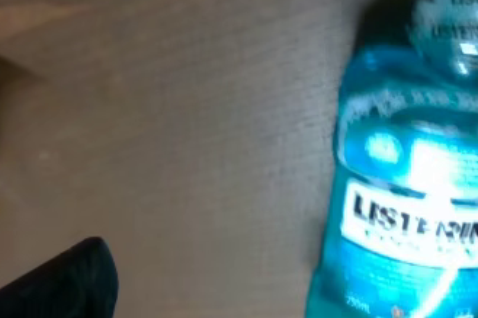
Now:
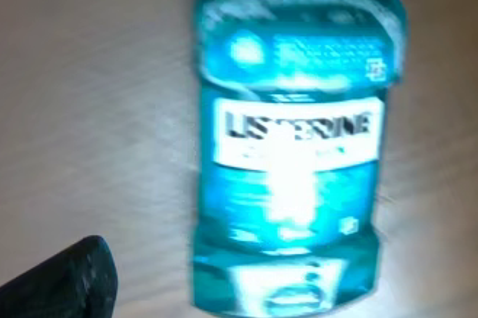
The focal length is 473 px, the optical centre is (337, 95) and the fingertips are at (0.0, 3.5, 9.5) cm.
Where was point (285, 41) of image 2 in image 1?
[424, 147]
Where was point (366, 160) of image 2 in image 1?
out of view
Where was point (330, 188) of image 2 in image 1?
[449, 283]
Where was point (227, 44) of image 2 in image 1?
[365, 137]
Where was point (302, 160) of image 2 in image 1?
[424, 253]
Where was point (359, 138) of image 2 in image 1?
out of view
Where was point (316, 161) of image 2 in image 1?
[439, 257]
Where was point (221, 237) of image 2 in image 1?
[337, 291]
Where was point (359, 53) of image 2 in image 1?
out of view
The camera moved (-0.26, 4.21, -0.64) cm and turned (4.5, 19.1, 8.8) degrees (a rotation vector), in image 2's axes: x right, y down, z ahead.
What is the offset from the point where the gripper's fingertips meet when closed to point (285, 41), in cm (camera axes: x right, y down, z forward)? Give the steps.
In image 1: (424, 147)
Lens distortion: small
With the camera's turn undone = (424, 147) rotated by (-4.5, -19.1, -8.8) degrees = (275, 183)
Shift in y = 183 - 41 = 142 px
Pixels from centre = 183 - 95 = 88 px
Depth = (focal length * move down - pixels from centre * move ahead) / shift = (473 * 4.21 - 88 * (-0.64)) / 142 = (1991.33 - (-56.32)) / 142 = 2047.65 / 142 = 14.4 cm
Right of the camera = (x - centre x) * depth / focal length = (285 - 337) * 14.4 / 473 = -1.6 cm
Down from the camera = (y - centre y) * depth / focal length = (41 - 95) * 14.4 / 473 = -1.6 cm
From the fingertips = (right, down, depth) - fingertips = (-1.6, -1.6, 14.4) - (0.0, 3.5, 9.5) = (-1.6, -5.1, 4.9) cm
Would closing now pinch that exact spot? no
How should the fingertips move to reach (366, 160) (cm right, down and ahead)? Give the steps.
In image 1: out of view, so can't triangulate
Depth ~ 17.0 cm
Right of the camera = (x - centre x) * depth / focal length = (366 - 337) * 17.0 / 473 = 1.0 cm
Down from the camera = (y - centre y) * depth / focal length = (160 - 95) * 17.0 / 473 = 2.3 cm
From the fingertips = (right, down, depth) - fingertips = (1.0, 2.3, 17.0) - (0.0, 3.5, 9.5) = (1.0, -1.2, 7.5) cm
Would closing now pinch that exact spot? no
